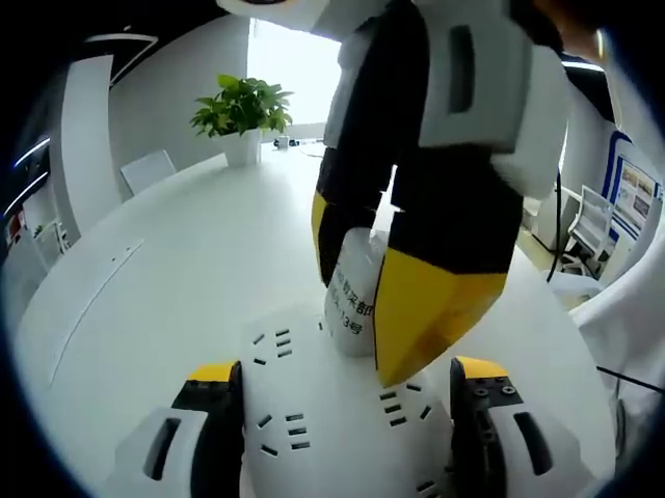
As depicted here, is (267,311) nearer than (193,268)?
Yes

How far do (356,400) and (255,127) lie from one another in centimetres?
77.1

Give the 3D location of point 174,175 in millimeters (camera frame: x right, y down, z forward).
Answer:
(-776, -396, 736)

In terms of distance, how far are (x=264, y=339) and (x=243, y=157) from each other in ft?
2.382

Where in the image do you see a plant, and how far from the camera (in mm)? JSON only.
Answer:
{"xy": [241, 107], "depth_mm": 516}

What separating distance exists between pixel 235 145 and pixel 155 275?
595 millimetres

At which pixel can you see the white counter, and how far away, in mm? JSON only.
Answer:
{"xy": [187, 259], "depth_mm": 210}

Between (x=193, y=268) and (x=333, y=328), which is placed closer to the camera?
(x=333, y=328)

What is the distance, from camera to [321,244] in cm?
9.8

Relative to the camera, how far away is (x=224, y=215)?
0.303 meters

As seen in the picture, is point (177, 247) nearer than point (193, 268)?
No

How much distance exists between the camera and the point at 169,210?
356mm

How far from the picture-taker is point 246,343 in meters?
0.104

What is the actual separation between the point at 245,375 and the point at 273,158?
79.3 cm

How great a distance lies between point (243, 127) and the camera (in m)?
0.549

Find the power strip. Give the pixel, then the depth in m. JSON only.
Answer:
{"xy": [333, 415], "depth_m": 0.074}

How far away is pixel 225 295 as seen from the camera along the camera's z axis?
0.168 metres

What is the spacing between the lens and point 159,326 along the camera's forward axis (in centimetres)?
13.3

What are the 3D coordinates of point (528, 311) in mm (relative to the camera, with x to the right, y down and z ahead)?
(173, 47, 145)

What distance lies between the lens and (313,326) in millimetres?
109
